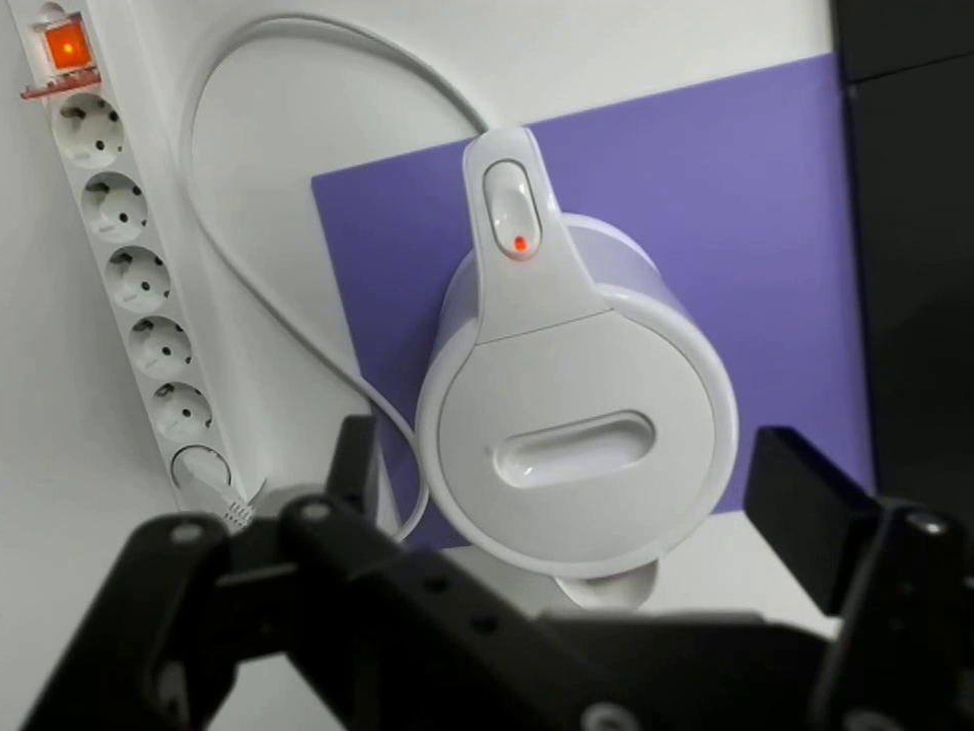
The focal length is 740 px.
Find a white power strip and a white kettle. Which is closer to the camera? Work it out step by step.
White power strip: pixel (136, 274), depth ~ 45.1 cm
White kettle: pixel (577, 377), depth ~ 27.6 cm
Comparison: 27.6 < 45.1
Answer: white kettle
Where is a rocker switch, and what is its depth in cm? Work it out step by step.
Pixel: (509, 198)
Edge pixels: (498, 162), (524, 258)
Span in pixels = sqrt((524 - 498)**2 + (258 - 162)**2) = 99 px
Real span ~ 3.6 cm
Depth = focal length * real span / span in pixels = 740 * 3.6 / 99 = 26.9 cm
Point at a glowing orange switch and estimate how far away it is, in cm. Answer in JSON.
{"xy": [68, 46], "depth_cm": 40.1}
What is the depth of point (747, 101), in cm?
39.9
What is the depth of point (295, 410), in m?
0.490
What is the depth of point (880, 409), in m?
0.439
